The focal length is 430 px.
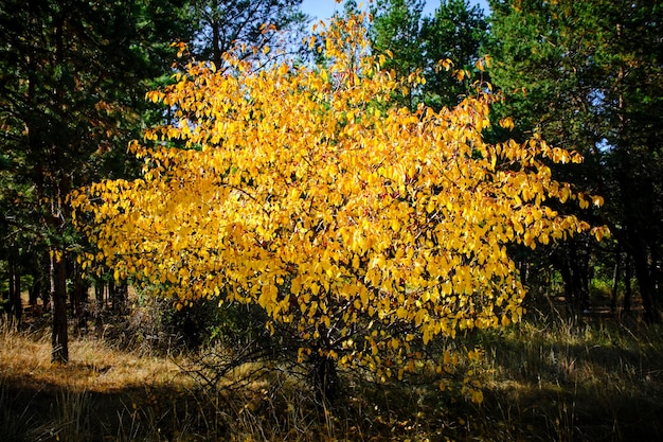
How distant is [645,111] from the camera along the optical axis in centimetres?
856

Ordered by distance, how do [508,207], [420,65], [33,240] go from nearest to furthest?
[508,207], [33,240], [420,65]

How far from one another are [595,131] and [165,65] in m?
8.32

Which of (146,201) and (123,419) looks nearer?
(146,201)

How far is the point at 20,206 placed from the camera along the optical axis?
611 cm

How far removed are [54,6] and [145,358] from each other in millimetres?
5624

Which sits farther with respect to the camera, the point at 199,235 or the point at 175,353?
the point at 175,353

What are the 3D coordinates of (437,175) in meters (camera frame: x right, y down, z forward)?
(0.72, -0.31, 2.91)

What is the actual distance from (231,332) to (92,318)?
15.1ft

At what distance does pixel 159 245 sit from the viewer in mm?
4055

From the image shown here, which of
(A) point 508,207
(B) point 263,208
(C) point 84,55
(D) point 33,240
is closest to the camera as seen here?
(A) point 508,207

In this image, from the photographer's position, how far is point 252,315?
26.3 feet

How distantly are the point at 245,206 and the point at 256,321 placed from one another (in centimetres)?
488

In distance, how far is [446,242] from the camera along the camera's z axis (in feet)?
9.68

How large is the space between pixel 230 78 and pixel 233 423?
325cm

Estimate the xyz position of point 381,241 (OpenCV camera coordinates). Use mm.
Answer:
(328, 131, 2822)

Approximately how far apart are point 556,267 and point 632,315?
9.49 ft

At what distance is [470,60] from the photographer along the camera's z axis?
46.9ft

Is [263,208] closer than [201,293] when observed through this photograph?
Yes

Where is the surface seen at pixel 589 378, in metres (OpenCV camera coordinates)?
(3.20, 1.96, 5.38)

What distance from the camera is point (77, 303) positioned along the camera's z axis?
32.6 ft

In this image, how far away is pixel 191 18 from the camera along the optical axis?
1078cm

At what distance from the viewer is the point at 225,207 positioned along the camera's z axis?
3.57 meters
